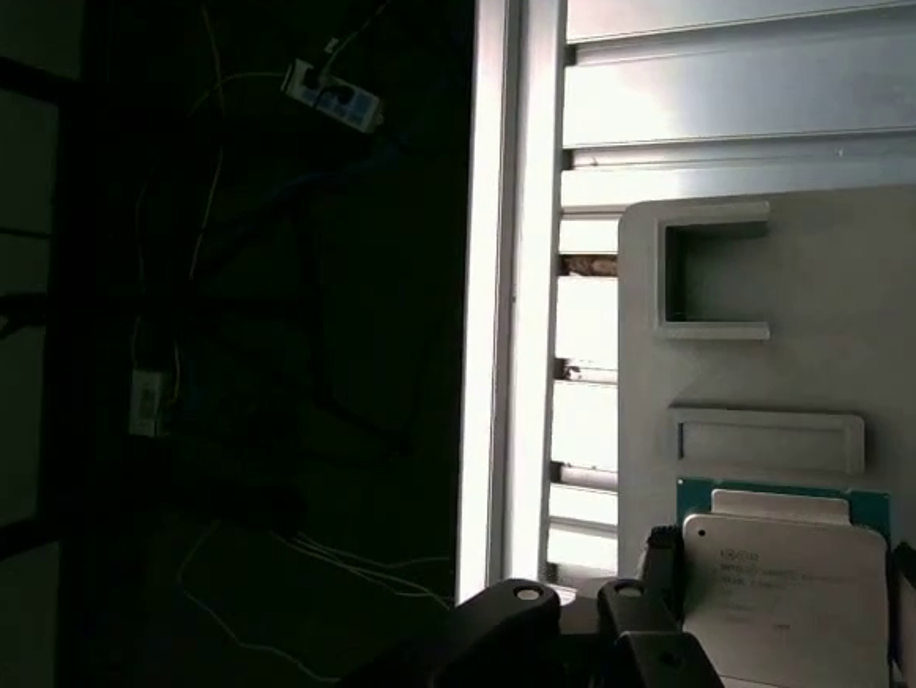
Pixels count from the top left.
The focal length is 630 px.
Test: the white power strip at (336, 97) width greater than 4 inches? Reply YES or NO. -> NO
